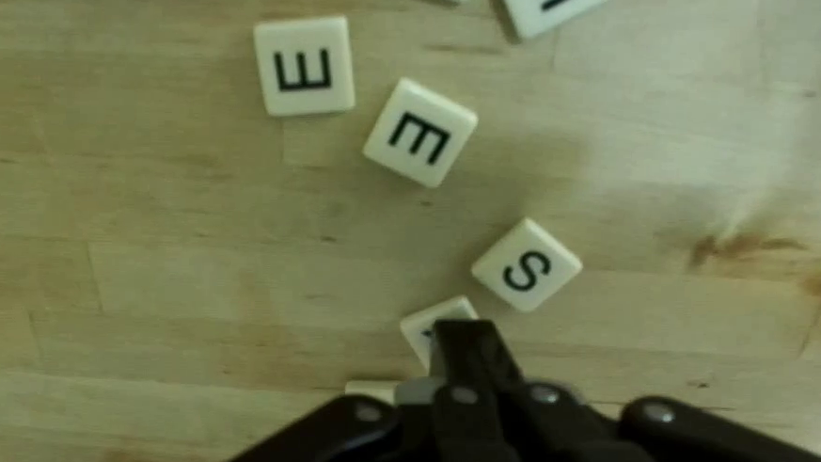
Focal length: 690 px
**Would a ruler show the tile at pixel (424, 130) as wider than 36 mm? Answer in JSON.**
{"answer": false}

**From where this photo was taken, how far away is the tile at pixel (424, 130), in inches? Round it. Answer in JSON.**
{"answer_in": 6}

